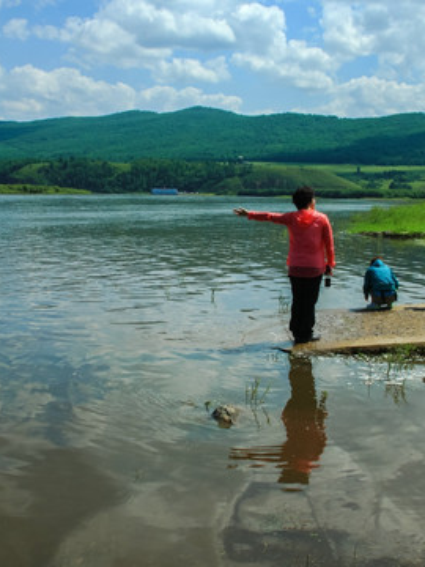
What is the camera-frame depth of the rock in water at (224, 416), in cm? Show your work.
Edge pixels: (210, 415), (239, 415)
Actual size parallel to the image plane ≈ 35.8 cm
Apparent size = 239 − 210 = 29 px
Focal length ≈ 610 px
Depth = focal length × actual size ÷ apparent size = 610 × 35.8 ÷ 29 = 753.0 cm
